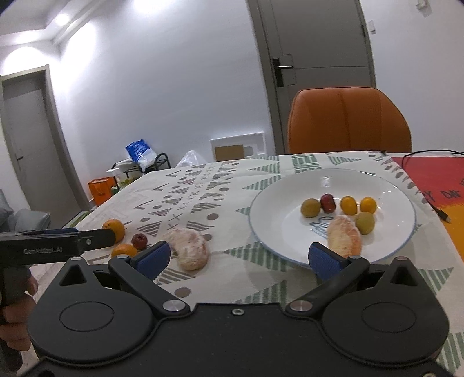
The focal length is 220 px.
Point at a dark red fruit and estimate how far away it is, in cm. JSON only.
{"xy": [327, 203], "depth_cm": 27.0}
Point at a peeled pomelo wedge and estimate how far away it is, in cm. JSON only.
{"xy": [344, 236], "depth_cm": 21.1}
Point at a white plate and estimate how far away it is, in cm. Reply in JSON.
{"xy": [277, 223], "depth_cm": 27.5}
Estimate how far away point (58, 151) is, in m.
1.996
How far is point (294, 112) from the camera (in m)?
0.676
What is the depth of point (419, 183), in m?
0.300
